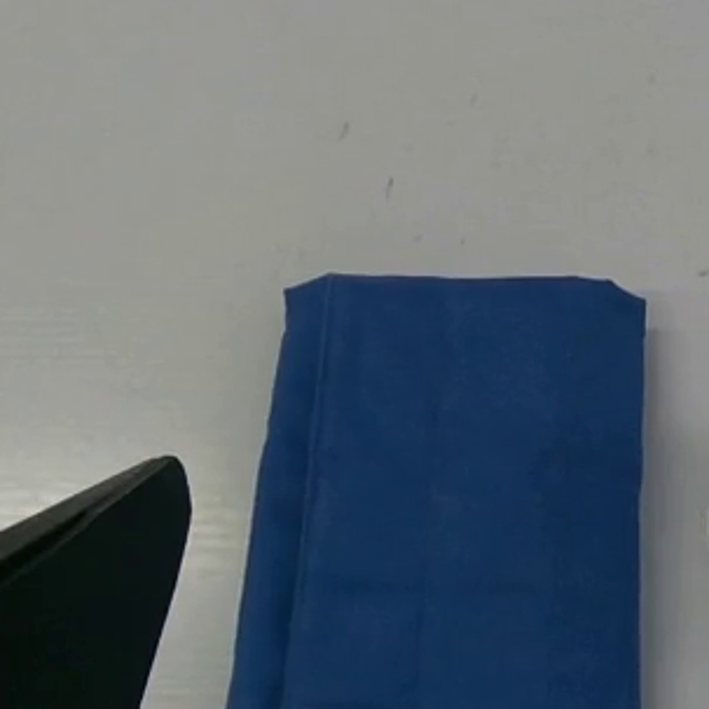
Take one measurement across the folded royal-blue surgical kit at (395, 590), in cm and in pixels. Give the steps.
Actual size: about 13.6 cm
Opposite edges: (244, 589), (640, 592)
Size in the image = sqrt((640 - 244)^2 + (592 - 589)^2) = 396 px
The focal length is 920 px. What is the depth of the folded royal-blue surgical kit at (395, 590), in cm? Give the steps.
Distance = focal length * actual size / size in the image = 920 * 13.6 / 396 = 31.6 cm
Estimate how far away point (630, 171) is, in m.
0.414
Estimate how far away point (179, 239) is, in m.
0.397
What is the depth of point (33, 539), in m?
0.106
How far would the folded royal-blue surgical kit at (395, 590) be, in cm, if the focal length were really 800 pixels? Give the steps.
Distance = focal length * actual size / size in the image = 800 * 13.6 / 396 = 27.5 cm
